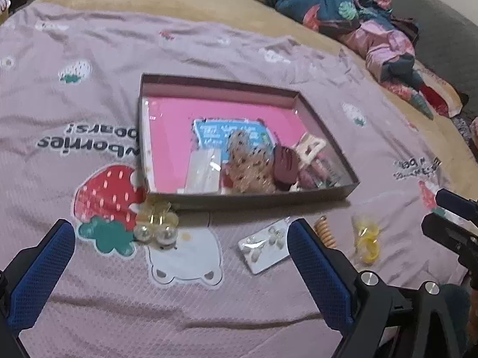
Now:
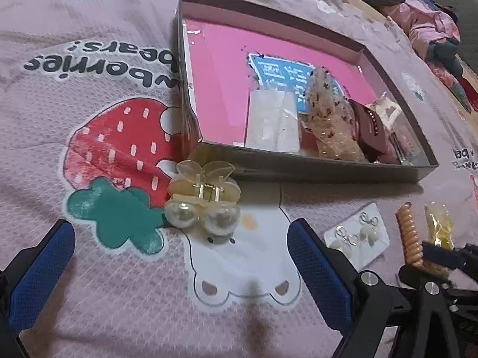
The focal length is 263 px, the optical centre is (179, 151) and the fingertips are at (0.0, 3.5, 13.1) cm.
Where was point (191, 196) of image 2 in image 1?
[147, 222]
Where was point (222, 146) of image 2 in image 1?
[162, 194]
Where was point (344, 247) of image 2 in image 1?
[253, 251]
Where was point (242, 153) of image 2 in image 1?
[175, 196]
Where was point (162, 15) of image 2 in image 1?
[128, 96]
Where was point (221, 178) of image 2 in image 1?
[164, 211]
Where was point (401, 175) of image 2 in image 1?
[322, 195]
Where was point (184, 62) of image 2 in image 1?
[143, 137]
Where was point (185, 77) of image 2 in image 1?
[143, 149]
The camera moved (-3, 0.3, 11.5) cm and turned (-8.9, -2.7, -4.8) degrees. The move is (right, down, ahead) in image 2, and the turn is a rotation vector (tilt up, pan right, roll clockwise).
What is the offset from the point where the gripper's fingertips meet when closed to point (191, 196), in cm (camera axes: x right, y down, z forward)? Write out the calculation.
Same point in image 1: (147, 222)
Lens distortion: small
With the camera's turn undone = (147, 222) rotated by (8.9, 2.7, 4.8) degrees = (156, 177)
Disparity in x = 156 - 191 = -35 px
Pixels from centre = 156 - 179 = -23 px
Depth = (focal length * move right - pixels from centre * move ahead) / disparity = (263 * (-3) - (-23) * 11.5) / (-35) = (-789 - (-264.5)) / (-35) = -524.5 / (-35) = 15.0 cm
Right of the camera = (x - centre x) * depth / focal length = (191 - 179) * 15.0 / 263 = 0.7 cm
Down from the camera = (y - centre y) * depth / focal length = (196 - 151) * 15.0 / 263 = 2.6 cm
Offset = (right, down, depth) - fingertips = (0.7, 2.6, 15.0) - (0.0, 3.5, 13.1) = (0.7, -0.9, 1.9) cm
Between the fingers? no
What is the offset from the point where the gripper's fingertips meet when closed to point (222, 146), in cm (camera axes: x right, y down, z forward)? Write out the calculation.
Same point in image 1: (162, 194)
Lens distortion: small
With the camera's turn undone = (162, 194) rotated by (8.9, 2.7, 4.8) degrees = (173, 152)
Disparity in x = 173 - 222 = -49 px
Pixels from centre = 173 - 179 = -6 px
Depth = (focal length * move right - pixels from centre * move ahead) / disparity = (263 * (-3) - (-6) * 11.5) / (-49) = (-789 - (-69)) / (-49) = -720 / (-49) = 14.7 cm
Right of the camera = (x - centre x) * depth / focal length = (222 - 179) * 14.7 / 263 = 2.4 cm
Down from the camera = (y - centre y) * depth / focal length = (146 - 151) * 14.7 / 263 = -0.3 cm
Offset = (right, down, depth) - fingertips = (2.4, -0.3, 14.7) - (0.0, 3.5, 13.1) = (2.4, -3.8, 1.6) cm
Between the fingers? no
